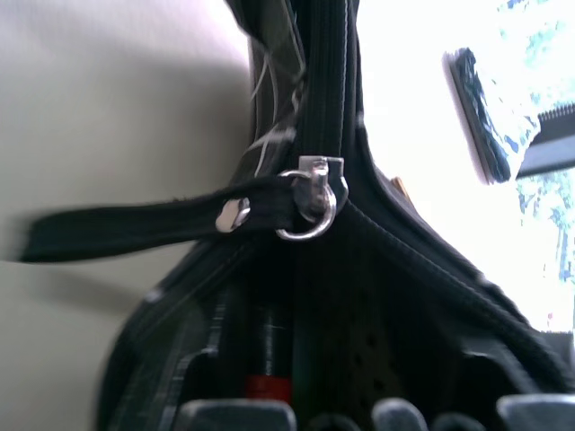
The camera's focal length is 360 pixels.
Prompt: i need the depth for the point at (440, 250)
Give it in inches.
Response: 2.8 inches

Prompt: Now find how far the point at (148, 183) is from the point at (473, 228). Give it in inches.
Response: 15.2 inches

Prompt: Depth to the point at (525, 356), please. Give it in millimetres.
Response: 61 millimetres

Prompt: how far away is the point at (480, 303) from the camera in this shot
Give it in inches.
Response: 2.5 inches

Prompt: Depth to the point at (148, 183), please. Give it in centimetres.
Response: 13.2 centimetres

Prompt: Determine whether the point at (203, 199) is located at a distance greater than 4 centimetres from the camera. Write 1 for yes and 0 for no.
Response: 1

